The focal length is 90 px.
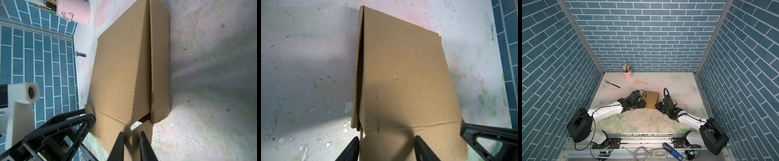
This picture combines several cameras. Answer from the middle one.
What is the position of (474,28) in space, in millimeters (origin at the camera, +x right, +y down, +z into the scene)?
(324, -204, 333)

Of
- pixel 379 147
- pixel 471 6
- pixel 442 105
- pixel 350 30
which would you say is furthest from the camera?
pixel 471 6

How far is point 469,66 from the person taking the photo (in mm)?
306

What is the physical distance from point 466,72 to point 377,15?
32.8 centimetres

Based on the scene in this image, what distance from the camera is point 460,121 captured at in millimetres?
129

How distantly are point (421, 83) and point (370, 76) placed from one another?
0.069m

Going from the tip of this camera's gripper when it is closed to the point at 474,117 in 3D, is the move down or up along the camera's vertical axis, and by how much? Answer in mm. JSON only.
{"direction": "down", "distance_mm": 38}

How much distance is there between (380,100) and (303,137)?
0.446 ft

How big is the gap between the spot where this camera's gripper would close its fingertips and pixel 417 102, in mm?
54

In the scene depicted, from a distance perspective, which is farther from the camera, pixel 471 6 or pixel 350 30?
pixel 471 6

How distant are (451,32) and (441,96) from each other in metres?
0.267

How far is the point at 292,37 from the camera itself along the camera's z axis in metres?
0.140

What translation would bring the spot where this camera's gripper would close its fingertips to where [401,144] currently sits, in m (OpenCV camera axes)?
(0.017, 0.004, 0.000)

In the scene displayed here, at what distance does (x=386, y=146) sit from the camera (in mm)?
89

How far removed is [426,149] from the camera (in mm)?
72

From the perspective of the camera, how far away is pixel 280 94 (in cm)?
13.0

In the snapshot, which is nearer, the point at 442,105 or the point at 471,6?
the point at 442,105

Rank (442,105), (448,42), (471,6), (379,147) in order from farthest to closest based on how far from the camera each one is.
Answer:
(471,6) > (448,42) > (442,105) > (379,147)

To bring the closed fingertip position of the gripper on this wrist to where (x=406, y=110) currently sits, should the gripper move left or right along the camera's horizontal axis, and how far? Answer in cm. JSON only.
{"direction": "right", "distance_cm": 2.5}

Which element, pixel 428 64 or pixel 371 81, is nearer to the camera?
pixel 371 81

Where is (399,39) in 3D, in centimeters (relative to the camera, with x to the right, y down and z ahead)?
(2.0, -6.6, 13.4)

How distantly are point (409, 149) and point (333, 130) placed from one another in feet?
0.410

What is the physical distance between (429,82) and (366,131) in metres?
0.102

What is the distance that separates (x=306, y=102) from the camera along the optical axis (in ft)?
0.459

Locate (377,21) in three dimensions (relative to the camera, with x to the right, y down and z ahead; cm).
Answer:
(-1.3, -9.0, 13.2)

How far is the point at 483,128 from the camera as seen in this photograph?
130mm

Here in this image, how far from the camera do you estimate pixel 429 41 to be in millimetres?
156
